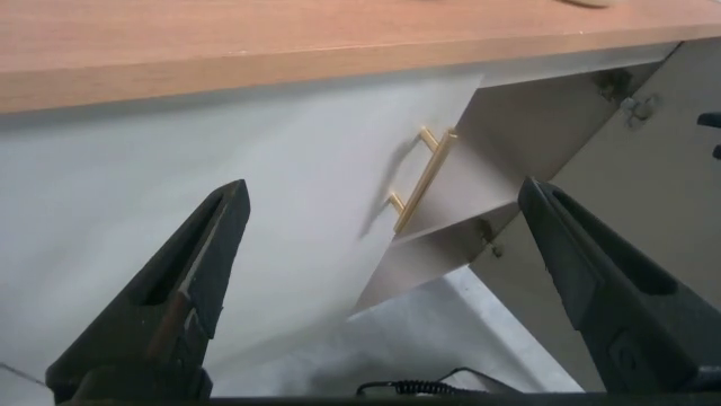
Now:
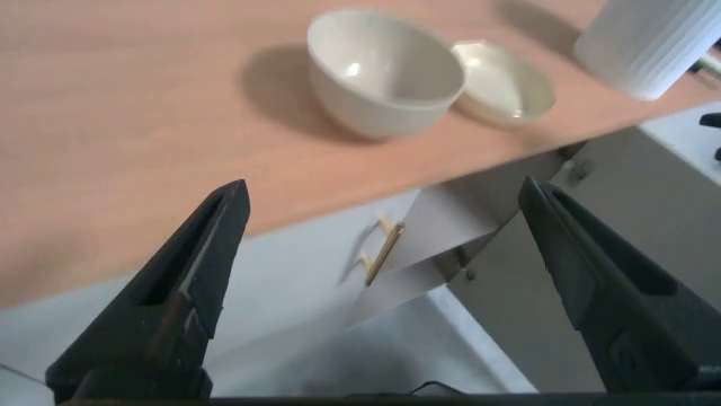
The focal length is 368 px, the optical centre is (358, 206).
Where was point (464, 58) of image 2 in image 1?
out of view
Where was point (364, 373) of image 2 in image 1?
[379, 364]
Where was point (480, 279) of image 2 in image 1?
[507, 257]
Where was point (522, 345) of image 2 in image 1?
[558, 329]
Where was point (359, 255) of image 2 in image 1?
[389, 193]
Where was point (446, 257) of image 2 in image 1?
[470, 231]
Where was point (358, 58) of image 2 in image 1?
out of view
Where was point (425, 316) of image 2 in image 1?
[444, 301]
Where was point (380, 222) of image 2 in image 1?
[422, 135]
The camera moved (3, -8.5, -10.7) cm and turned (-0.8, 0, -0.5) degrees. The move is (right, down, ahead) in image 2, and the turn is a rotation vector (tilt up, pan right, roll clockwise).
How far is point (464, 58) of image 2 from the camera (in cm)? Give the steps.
In image 1: out of view, so can't triangulate
Depth by eye ≈ 46.9 cm
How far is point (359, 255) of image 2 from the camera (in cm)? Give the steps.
In image 1: (389, 193)
Lens distortion: small
Corrected for the turn = (389, 193) rotated by (0.8, 0, 0.5) degrees = (389, 188)
Shift in y = 188 - 255 = -67 px
Pixels from centre = 188 - 206 = -18 px
Depth = (focal length * move down - pixels from centre * move ahead) / shift = (368 * (-8.5) - (-18) * (-10.7)) / (-67) = (-3128 - 192.6) / (-67) = -3320.6 / (-67) = 49.6 cm
